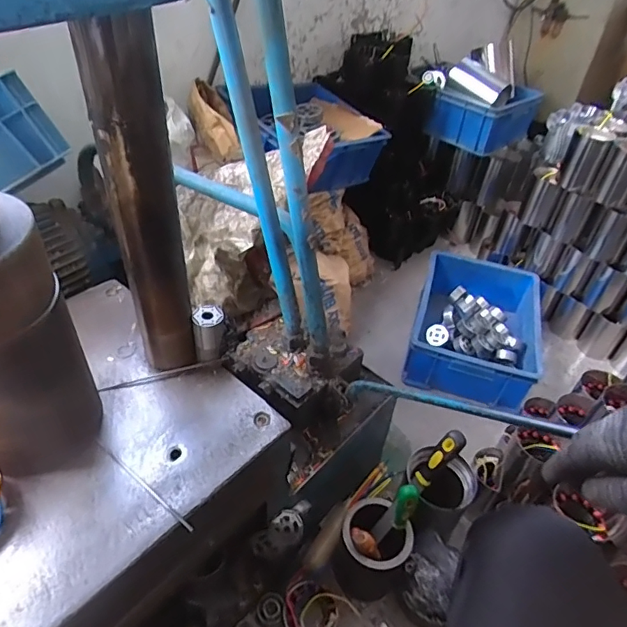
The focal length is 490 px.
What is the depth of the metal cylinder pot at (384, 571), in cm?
83.2
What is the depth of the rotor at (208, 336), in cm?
62.3
